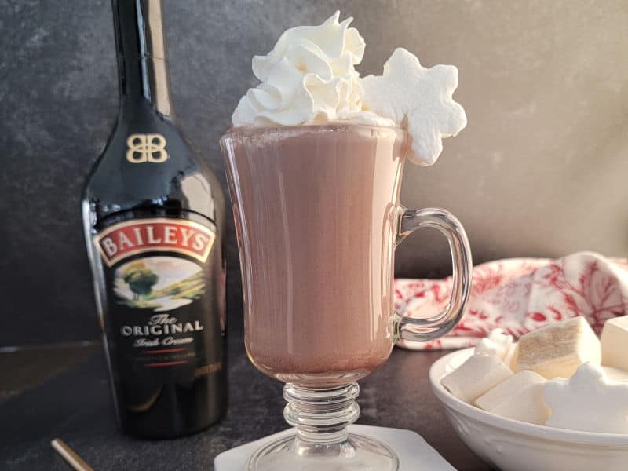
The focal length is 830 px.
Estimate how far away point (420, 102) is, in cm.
33.0
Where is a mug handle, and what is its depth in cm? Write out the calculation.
Pixel: (458, 267)
Edge pixels: (436, 337), (440, 209)
Span in the image = √((440 - 436)² + (337 - 209)²) = 128 px
Physical span ≈ 5.4 cm
Depth = focal length · physical span / span in the image = 830 · 5.4 / 128 = 35.0 cm
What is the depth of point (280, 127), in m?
0.32
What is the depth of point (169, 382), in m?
0.38
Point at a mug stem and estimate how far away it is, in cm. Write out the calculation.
Pixel: (321, 412)
Edge pixels: (283, 413), (359, 412)
Span in the image = √((359 - 283)² + (413 - 412)²) = 76 px
Physical span ≈ 3.1 cm
Depth = focal length · physical span / span in the image = 830 · 3.1 / 76 = 33.9 cm
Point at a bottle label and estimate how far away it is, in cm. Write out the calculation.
Pixel: (162, 299)
Edge pixels: (149, 219), (173, 381)
Span in the image = √((173 - 149)² + (381 - 219)²) = 164 px
Physical span ≈ 7.4 cm
Depth = focal length · physical span / span in the image = 830 · 7.4 / 164 = 37.5 cm
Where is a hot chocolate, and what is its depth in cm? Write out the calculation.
Pixel: (315, 246)
Edge pixels: (313, 126), (320, 385)
Span in the image = √((320 - 313)² + (385 - 126)²) = 259 px
Physical span ≈ 10.2 cm
Depth = focal length · physical span / span in the image = 830 · 10.2 / 259 = 32.7 cm
